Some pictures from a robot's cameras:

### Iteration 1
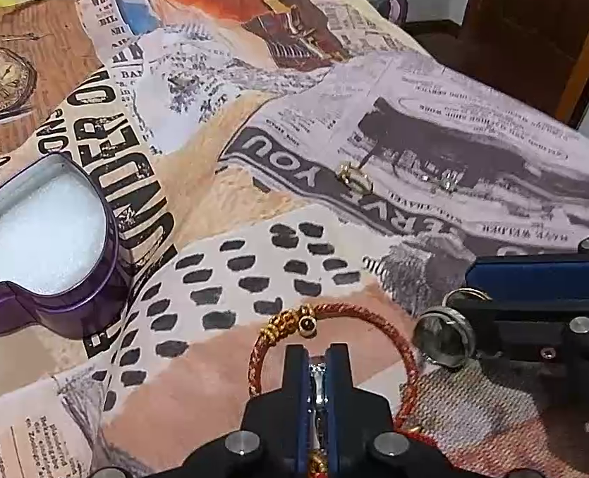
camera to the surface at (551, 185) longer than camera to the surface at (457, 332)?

Yes

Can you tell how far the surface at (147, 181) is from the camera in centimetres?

25


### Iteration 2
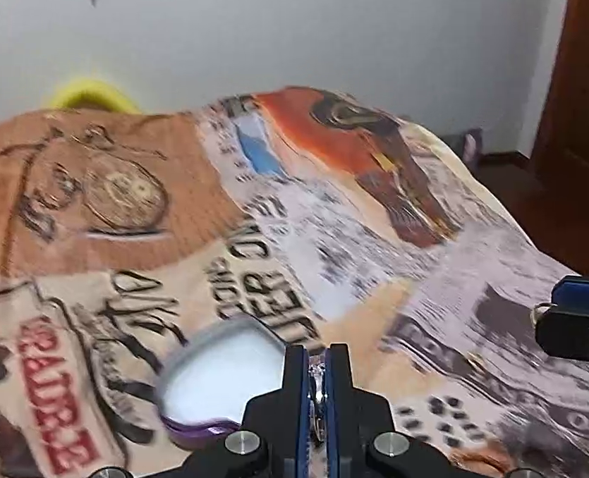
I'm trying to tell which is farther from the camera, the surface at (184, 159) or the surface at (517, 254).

surface at (184, 159)


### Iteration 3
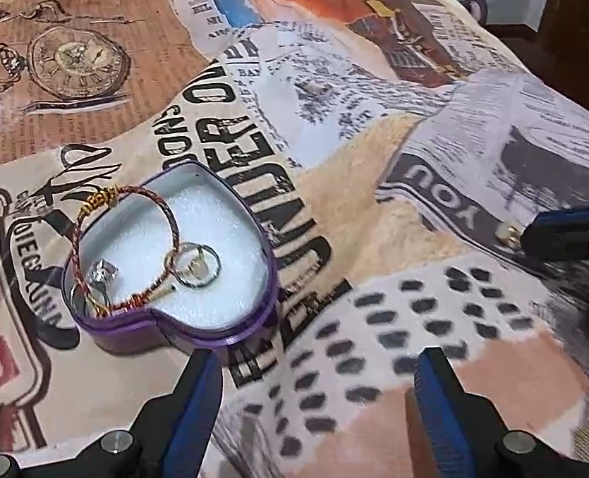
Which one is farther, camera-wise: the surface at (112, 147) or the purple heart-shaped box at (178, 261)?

surface at (112, 147)

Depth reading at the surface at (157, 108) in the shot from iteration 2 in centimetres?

134


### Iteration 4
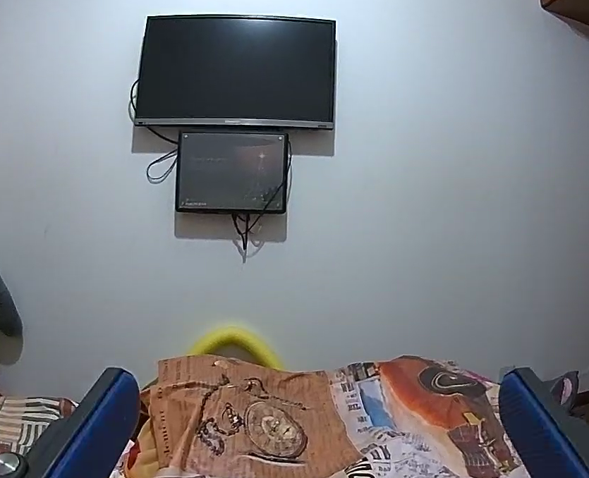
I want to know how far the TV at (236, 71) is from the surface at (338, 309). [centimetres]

97

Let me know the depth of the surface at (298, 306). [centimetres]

163

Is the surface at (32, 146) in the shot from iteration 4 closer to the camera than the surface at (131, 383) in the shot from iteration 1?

No

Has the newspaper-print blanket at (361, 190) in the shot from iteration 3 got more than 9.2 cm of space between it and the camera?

Yes

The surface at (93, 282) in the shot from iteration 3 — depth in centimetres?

18

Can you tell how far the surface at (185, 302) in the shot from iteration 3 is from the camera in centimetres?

18

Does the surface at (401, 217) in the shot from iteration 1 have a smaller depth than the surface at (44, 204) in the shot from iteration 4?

Yes

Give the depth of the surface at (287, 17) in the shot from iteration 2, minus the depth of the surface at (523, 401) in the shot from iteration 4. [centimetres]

123

